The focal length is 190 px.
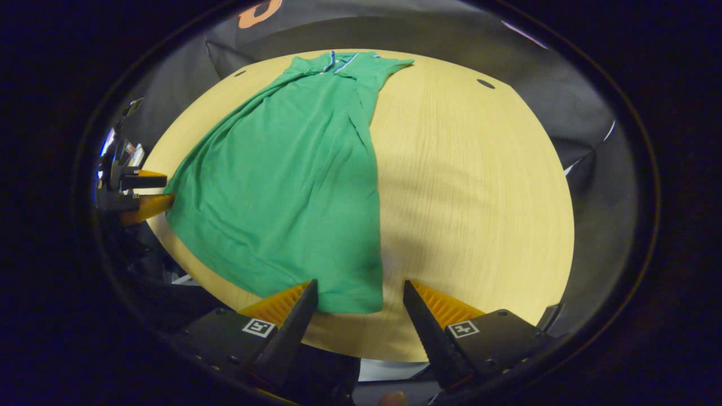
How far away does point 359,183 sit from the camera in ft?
0.541

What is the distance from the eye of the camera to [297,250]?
0.143 meters

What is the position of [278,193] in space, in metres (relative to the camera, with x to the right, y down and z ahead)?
(-0.081, -0.015, 0.162)

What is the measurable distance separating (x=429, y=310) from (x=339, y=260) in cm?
8.2

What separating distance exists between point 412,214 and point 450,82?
36.8 cm

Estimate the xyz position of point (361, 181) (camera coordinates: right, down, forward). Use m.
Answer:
(-0.001, -0.027, 0.166)

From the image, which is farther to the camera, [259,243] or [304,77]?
[304,77]

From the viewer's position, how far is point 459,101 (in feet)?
0.754

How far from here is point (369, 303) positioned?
128mm

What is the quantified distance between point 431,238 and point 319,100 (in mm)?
252

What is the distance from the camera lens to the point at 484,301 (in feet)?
0.391

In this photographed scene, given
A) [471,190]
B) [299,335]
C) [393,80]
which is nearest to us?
[299,335]

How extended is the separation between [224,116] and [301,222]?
32.7cm

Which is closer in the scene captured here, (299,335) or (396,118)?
(299,335)

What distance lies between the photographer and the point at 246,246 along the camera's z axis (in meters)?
0.143

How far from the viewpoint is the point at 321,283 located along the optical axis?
13.3 cm

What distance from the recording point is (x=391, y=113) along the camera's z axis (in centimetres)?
20.9

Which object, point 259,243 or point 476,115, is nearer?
point 259,243

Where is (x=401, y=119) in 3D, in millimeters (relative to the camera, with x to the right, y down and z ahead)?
(50, -130, 204)

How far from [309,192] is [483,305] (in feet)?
0.684

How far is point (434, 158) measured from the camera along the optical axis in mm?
178

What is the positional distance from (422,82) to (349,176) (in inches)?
11.41

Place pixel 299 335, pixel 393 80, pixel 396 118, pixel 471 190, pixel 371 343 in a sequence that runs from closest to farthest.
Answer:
pixel 299 335 → pixel 371 343 → pixel 471 190 → pixel 396 118 → pixel 393 80
